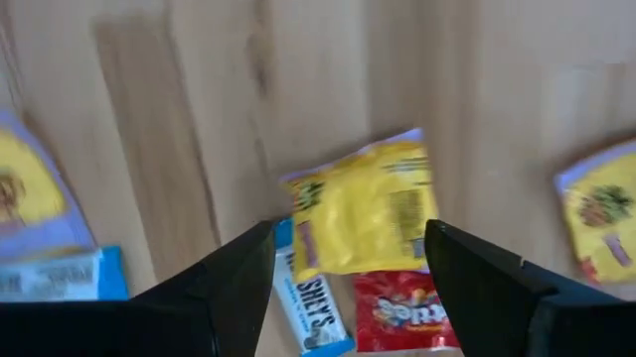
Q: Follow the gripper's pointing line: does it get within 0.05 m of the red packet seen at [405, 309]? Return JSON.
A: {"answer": false}
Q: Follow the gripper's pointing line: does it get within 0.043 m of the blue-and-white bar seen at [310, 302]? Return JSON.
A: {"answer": false}
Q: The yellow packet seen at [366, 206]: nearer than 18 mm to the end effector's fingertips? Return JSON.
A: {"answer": false}
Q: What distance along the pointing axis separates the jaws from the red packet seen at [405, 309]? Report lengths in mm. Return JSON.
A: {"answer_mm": 45}
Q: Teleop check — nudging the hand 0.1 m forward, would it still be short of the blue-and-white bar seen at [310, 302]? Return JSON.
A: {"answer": false}
